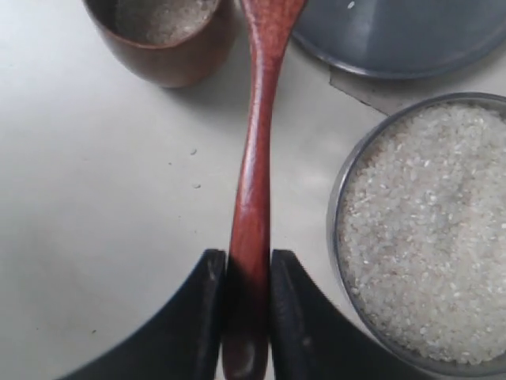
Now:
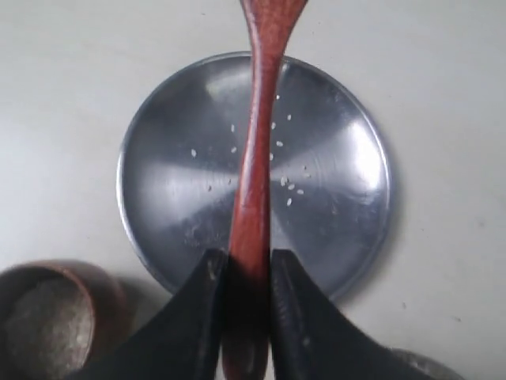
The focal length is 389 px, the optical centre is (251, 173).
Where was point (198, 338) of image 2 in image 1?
on the gripper
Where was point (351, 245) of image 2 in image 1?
[478, 32]
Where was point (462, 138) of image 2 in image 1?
out of view
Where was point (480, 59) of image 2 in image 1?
out of view
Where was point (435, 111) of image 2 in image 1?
out of view
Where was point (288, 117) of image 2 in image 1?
out of view
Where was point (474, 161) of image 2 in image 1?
out of view
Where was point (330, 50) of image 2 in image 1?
out of view
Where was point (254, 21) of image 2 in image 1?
moved
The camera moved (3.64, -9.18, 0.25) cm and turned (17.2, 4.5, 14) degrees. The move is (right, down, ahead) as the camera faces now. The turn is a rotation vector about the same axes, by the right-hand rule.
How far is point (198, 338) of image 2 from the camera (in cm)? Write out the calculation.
Same point in image 1: it moves with the camera, so can't triangulate
Depth by eye ≈ 7.1 cm
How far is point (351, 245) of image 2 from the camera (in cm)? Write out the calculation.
Same point in image 1: (478, 32)
Lens distortion: small
With the camera's turn undone = (478, 32) rotated by (-17.2, -4.5, -14) degrees = (402, 115)
Parallax in y = 115 − 245 = -130 px
Pixels from centre = 115 − 173 = -58 px
Depth = (focal length × move down − pixels from centre × move ahead) ÷ parallax = (389 × (-9.18) − (-58) × 0.25) ÷ (-130) = (-3571.02 − (-14.5)) ÷ (-130) = -3556.52 ÷ (-130) = 27.4 cm
